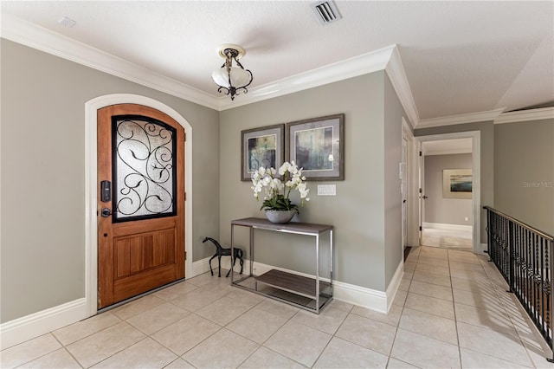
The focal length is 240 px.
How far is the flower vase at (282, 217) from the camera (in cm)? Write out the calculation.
Opposite edges: (264, 214), (295, 214)
Real size ≈ 34.2 cm
Size in pixels = 295 − 264 = 31 px
Distance = focal length × real size ÷ size in pixels = 240 × 34.2 ÷ 31 = 264.8 cm
